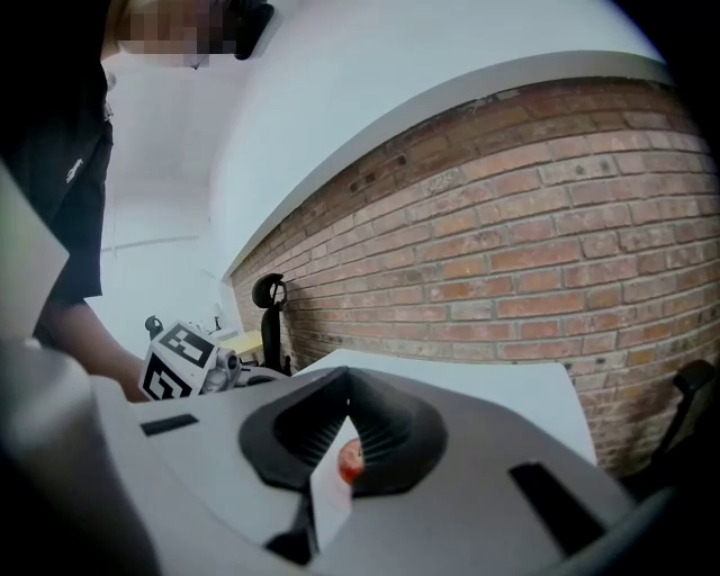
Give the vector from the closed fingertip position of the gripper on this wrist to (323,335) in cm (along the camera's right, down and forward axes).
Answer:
(-15.9, 18.1, 69.1)

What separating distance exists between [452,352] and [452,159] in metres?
0.519

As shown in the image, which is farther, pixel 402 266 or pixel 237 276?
pixel 237 276

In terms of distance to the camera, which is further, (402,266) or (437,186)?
(402,266)

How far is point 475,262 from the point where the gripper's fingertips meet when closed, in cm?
40.4

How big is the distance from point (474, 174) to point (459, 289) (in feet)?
0.942

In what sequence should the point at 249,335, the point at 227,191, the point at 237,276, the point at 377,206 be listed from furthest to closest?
the point at 237,276
the point at 249,335
the point at 227,191
the point at 377,206

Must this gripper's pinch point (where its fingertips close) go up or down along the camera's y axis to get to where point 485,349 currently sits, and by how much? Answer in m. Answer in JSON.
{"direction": "down", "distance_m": 0.111}

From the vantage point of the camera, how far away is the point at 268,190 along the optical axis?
2.105ft

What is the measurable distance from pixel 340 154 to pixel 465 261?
0.445m

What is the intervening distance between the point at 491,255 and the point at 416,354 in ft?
1.177

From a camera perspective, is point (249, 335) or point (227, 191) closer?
point (227, 191)

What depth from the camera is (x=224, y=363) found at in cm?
15.7

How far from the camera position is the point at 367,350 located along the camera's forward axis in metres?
0.638

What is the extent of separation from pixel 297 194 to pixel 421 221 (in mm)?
456

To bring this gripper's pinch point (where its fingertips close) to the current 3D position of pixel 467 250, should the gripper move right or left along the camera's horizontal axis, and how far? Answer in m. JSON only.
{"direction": "right", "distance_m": 0.274}

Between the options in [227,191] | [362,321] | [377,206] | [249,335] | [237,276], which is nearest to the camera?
[377,206]

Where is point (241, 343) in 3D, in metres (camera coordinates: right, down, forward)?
(-0.895, 0.434, 1.130)

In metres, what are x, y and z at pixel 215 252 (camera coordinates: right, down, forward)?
(-1.756, -0.429, 1.730)

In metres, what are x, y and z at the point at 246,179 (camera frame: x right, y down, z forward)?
(-0.638, -0.621, 0.786)

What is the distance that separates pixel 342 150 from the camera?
1.297ft

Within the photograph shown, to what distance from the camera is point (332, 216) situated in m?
0.621

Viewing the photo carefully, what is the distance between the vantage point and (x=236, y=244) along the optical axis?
41.23 inches

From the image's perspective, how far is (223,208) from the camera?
121.8 centimetres

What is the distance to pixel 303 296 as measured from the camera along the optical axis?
33.25 inches

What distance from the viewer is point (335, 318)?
716 mm

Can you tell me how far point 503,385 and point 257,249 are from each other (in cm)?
146.7
